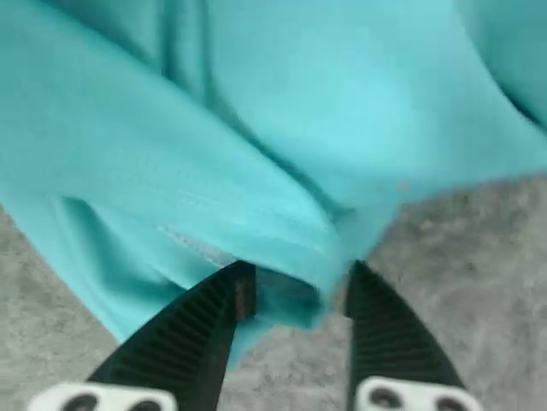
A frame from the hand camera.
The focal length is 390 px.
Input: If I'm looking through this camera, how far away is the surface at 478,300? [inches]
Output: 6.2 in
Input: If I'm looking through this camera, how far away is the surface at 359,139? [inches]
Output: 4.8 in
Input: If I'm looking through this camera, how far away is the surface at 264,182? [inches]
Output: 4.9 in
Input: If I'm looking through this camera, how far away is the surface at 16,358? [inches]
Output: 6.1 in
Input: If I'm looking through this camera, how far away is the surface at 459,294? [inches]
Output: 6.2 in
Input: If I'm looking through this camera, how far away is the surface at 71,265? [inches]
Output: 5.3 in
